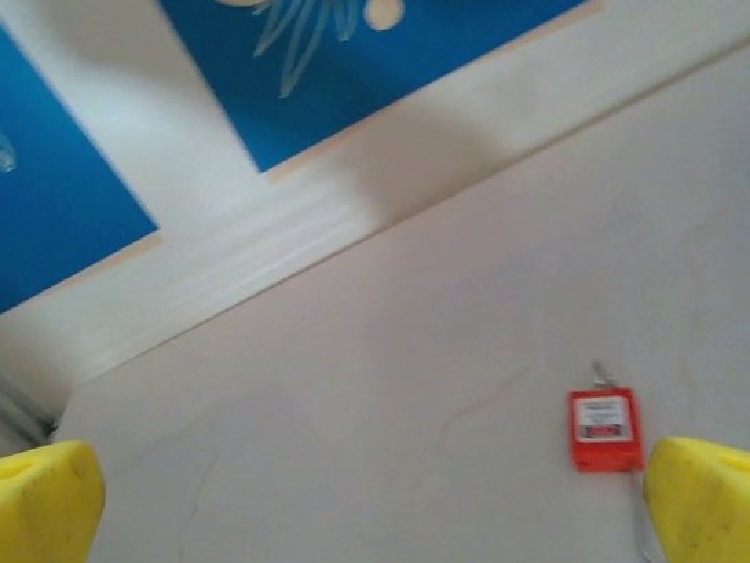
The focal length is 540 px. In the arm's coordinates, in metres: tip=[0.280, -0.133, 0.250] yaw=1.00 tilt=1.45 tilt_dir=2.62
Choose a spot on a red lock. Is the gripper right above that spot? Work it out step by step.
Red lock: at (606, 430)
Where the gripper would land: below the image
Gap right in the image ≈ 0.061 m
Gap up in the image ≈ 0.152 m
Image right, in the arm's axes = (cos(yaw), sin(yaw)) = (cos(1.00), sin(1.00)) = (0.540, 0.841)
Image up, in the arm's axes = (-sin(yaw), cos(yaw)) = (-0.841, 0.540)
Move = gap right × image right + gap up × image up = 0.061 × (0.540, 0.841) + 0.152 × (-0.841, 0.540) = (-0.095, 0.133) m
Target = tip + move = (0.280, -0.133) + (-0.095, 0.133) = (0.185, 0.000) m
Distance to move = √((-0.095)² + 0.133²) = 0.163 m
Lined up (within 0.02 m)? 0.163 ≥ 0.02, so no
